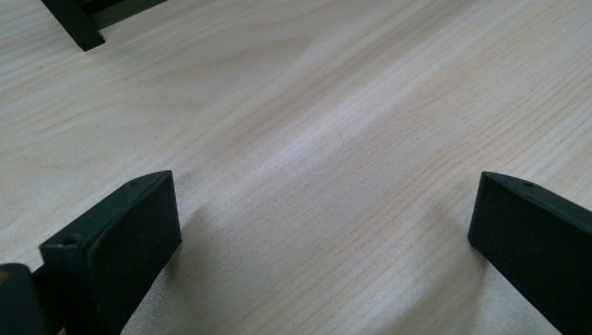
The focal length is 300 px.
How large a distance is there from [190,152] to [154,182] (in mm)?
69

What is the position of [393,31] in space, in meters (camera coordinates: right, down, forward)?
(0.059, -0.084, 0.185)

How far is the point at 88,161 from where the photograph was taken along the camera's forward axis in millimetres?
149

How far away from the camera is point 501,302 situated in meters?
0.12

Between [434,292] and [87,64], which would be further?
[87,64]

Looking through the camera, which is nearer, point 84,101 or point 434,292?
point 434,292

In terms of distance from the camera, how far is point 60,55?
0.18 m

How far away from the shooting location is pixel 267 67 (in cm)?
17.3

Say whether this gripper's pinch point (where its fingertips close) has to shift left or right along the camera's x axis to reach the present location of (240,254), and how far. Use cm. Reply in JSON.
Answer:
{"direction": "left", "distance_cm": 3.4}

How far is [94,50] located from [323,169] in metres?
0.15

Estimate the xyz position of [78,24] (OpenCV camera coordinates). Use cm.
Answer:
(-12.3, -8.2, 17.1)

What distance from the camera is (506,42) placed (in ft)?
0.60

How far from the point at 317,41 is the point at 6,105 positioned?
17.5 cm

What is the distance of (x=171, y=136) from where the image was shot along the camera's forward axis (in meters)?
0.15

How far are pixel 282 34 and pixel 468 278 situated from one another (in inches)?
6.34

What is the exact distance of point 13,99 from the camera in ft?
0.54

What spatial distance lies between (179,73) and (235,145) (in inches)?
2.26

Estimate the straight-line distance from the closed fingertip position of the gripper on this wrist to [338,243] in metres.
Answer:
0.03

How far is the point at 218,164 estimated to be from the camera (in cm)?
15.0

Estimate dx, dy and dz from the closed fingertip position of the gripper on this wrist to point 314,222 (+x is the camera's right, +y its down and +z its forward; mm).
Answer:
(-1, 17, 24)

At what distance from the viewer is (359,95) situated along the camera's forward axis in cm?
16.6

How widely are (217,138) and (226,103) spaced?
0.02 meters

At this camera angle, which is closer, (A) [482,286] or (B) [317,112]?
(A) [482,286]

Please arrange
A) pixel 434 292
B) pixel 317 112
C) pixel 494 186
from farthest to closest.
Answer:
pixel 317 112, pixel 434 292, pixel 494 186

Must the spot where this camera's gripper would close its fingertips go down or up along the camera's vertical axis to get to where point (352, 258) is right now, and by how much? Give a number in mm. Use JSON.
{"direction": "down", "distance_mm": 32}

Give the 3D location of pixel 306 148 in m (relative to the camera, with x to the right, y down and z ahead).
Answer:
(0.005, -0.010, 0.153)

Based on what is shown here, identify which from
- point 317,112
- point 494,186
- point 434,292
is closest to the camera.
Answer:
point 494,186
